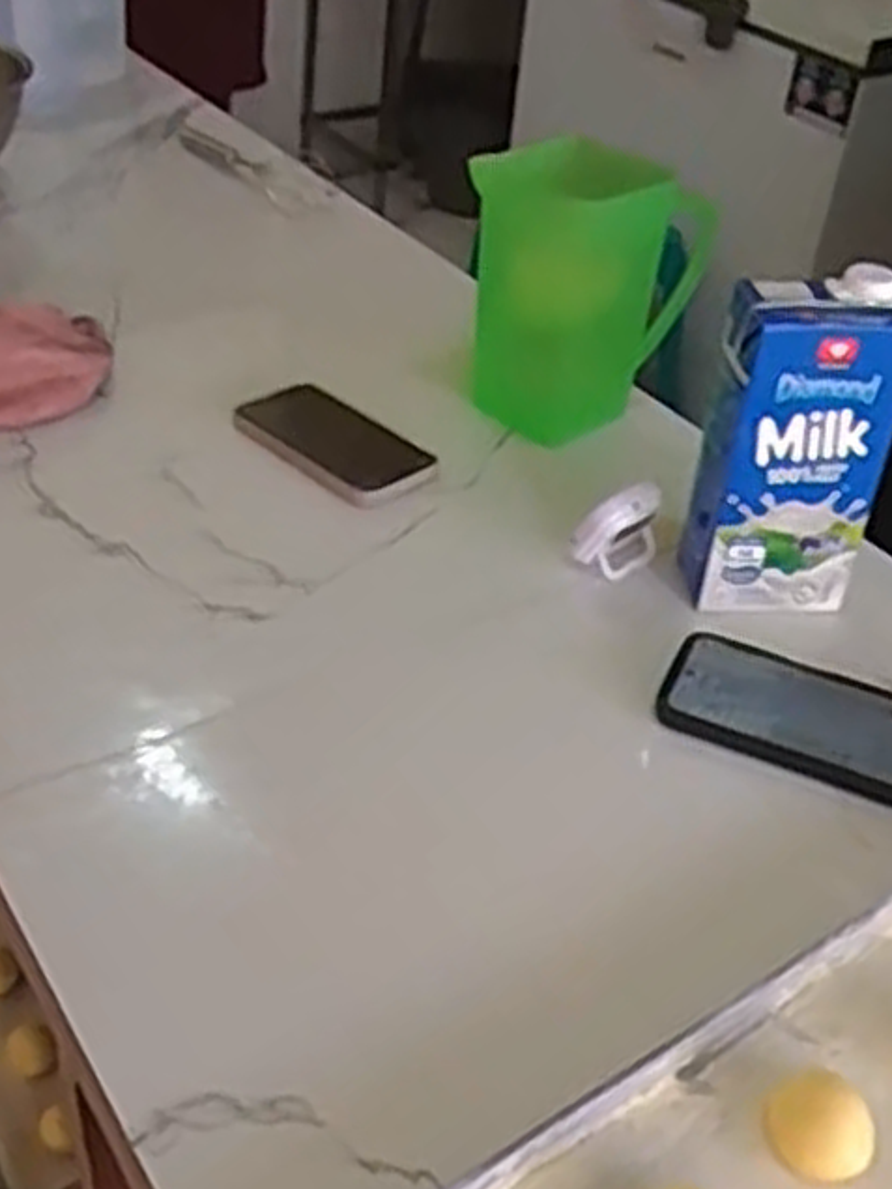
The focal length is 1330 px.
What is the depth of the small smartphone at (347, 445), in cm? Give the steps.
Edges: (257, 397), (413, 489)
Actual size across the view ≈ 12.8 cm
Apparent size = sqrt((413 - 257)^2 + (489 - 397)^2) = 181 px
Distance = focal length * actual size / apparent size = 1330 * 12.8 / 181 = 94.1 cm
